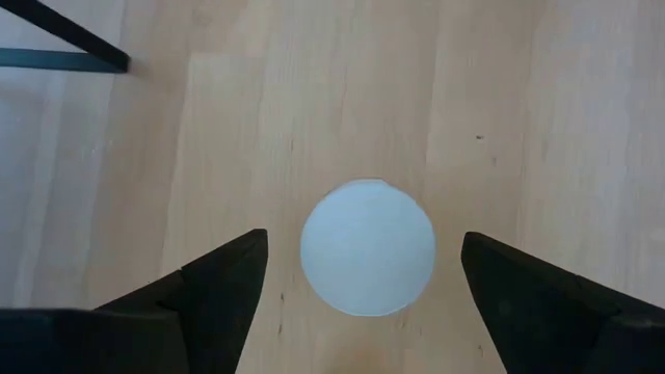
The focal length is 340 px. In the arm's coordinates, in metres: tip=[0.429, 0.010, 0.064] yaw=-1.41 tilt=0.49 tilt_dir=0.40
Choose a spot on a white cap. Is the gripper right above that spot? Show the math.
White cap: at (369, 247)
Where the gripper would land: (366, 248)
Error right in the picture ≈ 0.001 m
Error up in the picture ≈ 0.000 m
Picture right, in the arm's axes = (cos(yaw), sin(yaw)) = (cos(-1.41), sin(-1.41)) = (0.160, -0.987)
Picture up, in the arm's axes = (-sin(yaw), cos(yaw)) = (0.987, 0.160)
Move = error right * picture right + error up * picture up = 0.001 * (0.160, -0.987) + 0.000 * (0.987, 0.160) = (0.000, -0.001) m
New position = tip + move = (0.429, 0.010) + (0.000, -0.001) = (0.429, 0.009) m
Length of the move = sqrt(0.000^2 + (-0.001)^2) = 0.001 m
Lined up (within 0.02 m)? 0.001 < 0.02, so yes
